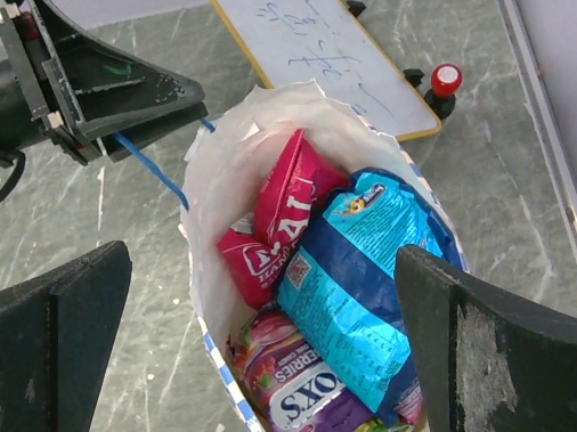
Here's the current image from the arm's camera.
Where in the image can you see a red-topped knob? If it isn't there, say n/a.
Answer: (445, 79)
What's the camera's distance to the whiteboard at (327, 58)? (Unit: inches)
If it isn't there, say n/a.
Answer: roughly 21.8 inches
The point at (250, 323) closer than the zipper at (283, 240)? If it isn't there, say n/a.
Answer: n/a
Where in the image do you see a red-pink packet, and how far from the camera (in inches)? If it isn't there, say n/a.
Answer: (276, 218), 17.2 inches
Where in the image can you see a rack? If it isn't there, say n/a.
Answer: n/a
